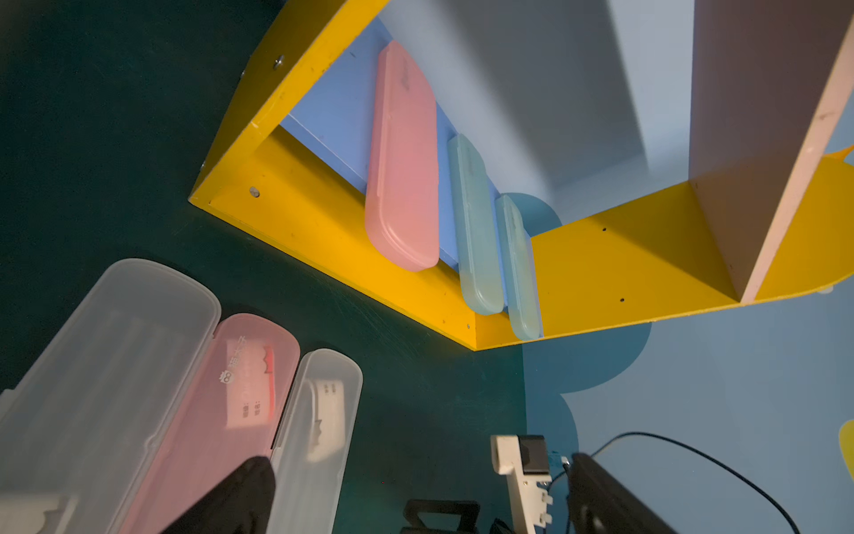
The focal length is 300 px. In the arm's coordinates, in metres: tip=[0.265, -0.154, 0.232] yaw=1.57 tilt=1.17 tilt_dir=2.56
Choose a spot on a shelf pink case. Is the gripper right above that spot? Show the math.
Shelf pink case: at (401, 203)
Where the gripper would land: (185, 443)
Offset right in the image ~ 0.052 m
Offset up in the image ~ 0.156 m
Image right, in the arm's axes = (cos(yaw), sin(yaw)) = (cos(1.57), sin(1.57)) = (0.001, 1.000)
Image up, in the arm's axes = (-sin(yaw), cos(yaw)) = (-1.000, 0.001)
Move = offset right * image right + offset up * image up = 0.052 * (0.001, 1.000) + 0.156 * (-1.000, 0.001) = (-0.156, 0.052) m
Target = tip + move = (0.265, -0.154) + (-0.156, 0.052) = (0.109, -0.102) m
Length of the move = sqrt((-0.156)**2 + 0.052**2) = 0.164 m
Lined up (within 0.02 m)? 0.164 >= 0.02, so no
